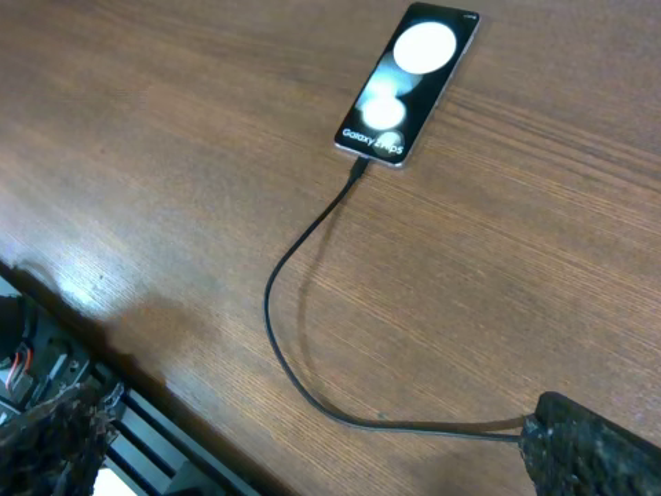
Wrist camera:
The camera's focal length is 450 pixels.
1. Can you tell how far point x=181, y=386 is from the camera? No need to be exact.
0.38m
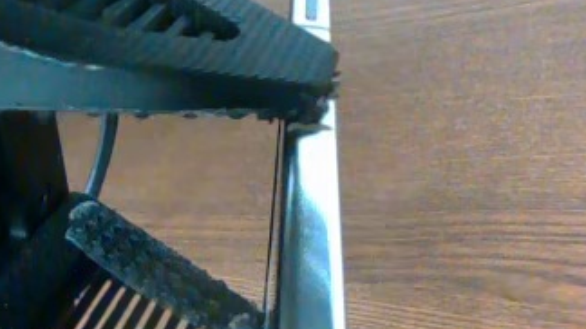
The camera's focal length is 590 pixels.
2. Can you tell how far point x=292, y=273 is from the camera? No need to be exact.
0.08m
